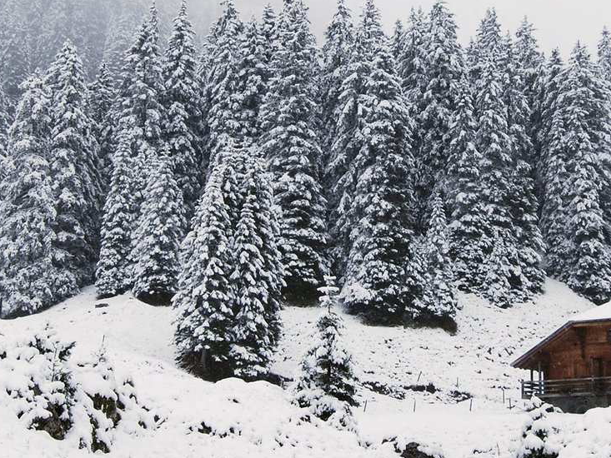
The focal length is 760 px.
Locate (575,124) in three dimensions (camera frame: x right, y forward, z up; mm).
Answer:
(21591, 58767, 8308)

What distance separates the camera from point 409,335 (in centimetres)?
4837

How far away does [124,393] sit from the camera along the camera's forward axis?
18.9 meters

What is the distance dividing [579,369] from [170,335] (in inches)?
901

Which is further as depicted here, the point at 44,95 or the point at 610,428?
the point at 44,95

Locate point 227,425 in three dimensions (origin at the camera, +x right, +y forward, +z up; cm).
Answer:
(-188, 2028, -489)

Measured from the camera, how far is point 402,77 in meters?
62.1

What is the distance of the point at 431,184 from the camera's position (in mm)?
59488

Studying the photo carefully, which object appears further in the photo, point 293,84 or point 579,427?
point 293,84

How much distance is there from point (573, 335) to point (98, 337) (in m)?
25.1

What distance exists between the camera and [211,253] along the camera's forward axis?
40.6m

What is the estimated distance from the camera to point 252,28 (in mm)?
58345

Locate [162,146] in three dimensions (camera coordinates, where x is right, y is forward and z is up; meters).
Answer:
(-10.04, 55.72, 5.95)

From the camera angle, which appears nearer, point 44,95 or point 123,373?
point 123,373

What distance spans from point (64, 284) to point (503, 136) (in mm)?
32558

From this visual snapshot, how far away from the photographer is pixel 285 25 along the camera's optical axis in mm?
57958

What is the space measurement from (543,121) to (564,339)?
97.8 feet

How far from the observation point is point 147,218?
5021 cm

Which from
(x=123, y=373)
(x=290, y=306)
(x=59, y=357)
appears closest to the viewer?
(x=59, y=357)

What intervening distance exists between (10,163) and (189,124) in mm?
12404

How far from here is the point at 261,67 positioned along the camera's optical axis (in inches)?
2230

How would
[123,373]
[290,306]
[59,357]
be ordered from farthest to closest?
[290,306], [123,373], [59,357]

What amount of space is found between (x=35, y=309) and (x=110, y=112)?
61.1ft
